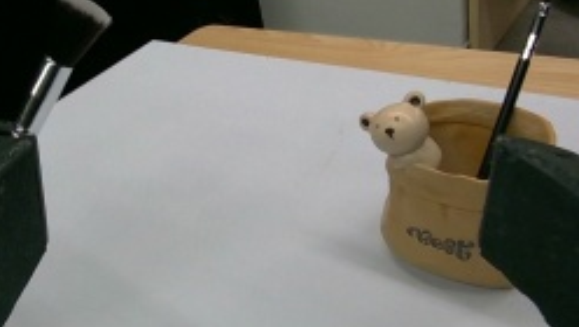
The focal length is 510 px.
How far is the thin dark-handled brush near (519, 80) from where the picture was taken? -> It's 27.6cm away.
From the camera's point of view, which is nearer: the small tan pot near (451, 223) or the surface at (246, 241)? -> The small tan pot near (451, 223).
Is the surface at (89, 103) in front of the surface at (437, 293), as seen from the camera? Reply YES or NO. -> NO
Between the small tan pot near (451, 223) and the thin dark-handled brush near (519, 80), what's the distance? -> They're about 8.2cm apart.
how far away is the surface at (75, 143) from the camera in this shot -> I'd say 49.0cm.
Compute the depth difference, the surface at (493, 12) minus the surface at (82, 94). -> by 103.0cm
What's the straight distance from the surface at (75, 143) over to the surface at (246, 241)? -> Approximately 24.6cm.
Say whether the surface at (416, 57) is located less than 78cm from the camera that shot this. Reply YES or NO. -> YES
